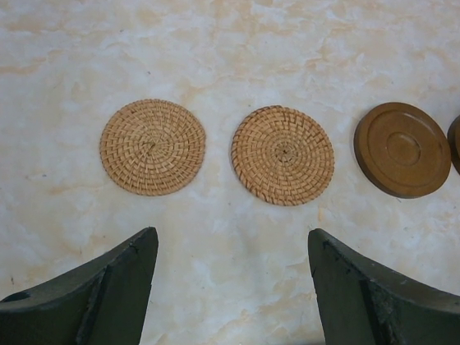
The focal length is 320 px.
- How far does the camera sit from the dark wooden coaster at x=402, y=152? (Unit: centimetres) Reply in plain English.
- The dark wooden coaster at x=402, y=152 is at a depth of 34.6 cm.
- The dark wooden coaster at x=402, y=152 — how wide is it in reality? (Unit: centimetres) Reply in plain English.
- Edge to edge, the dark wooden coaster at x=402, y=152 spans 10.9 cm.
